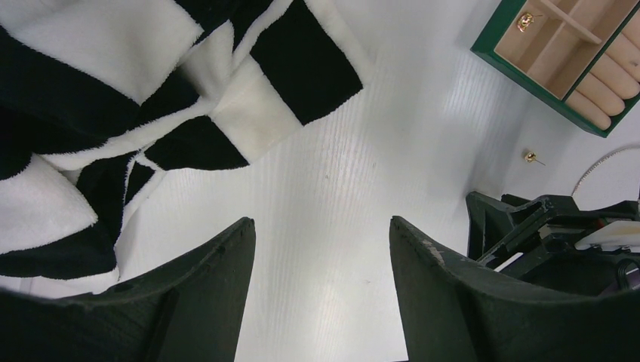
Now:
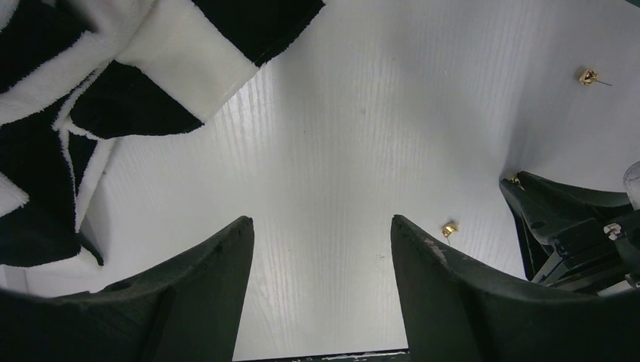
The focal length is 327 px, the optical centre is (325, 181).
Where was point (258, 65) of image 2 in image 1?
[303, 124]
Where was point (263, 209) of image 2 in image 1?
[274, 235]
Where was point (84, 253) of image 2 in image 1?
[116, 269]
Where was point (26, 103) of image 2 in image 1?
[132, 143]
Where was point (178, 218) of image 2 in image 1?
[201, 240]
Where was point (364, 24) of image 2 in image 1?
[385, 103]
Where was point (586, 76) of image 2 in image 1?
[529, 156]
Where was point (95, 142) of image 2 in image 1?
[153, 172]
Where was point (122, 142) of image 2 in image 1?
[170, 175]
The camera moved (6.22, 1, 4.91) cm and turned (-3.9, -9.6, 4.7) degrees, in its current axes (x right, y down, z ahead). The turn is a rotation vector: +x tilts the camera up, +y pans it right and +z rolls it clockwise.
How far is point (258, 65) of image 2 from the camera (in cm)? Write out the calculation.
Same point in image 1: (303, 124)
Lens distortion: small
Corrected for the turn = (303, 124) rotated by (3.9, 9.6, -4.7) degrees = (352, 100)
Parallax in x = 352 - 258 = 94 px
Pixels from centre = 352 - 325 = 27 px
Depth = (focal length · move right - pixels from centre · move ahead) / parallax = (327 · 6.22 - 27 · 4.91) / 94 = (2033.94 - 132.57) / 94 = 1901.37 / 94 = 20.2 cm
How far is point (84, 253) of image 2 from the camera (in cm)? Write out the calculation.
Same point in image 1: (116, 269)
Lens distortion: small
Corrected for the turn = (116, 269) rotated by (3.9, 9.6, -4.7) degrees = (195, 252)
Parallax in x = 195 - 84 = 111 px
Pixels from centre = 195 - 325 = -130 px
Depth = (focal length · move right - pixels from centre · move ahead) / parallax = (327 · 6.22 - (-130) · 4.91) / 111 = (2033.94 - (-638.3)) / 111 = 2672.24 / 111 = 24.1 cm
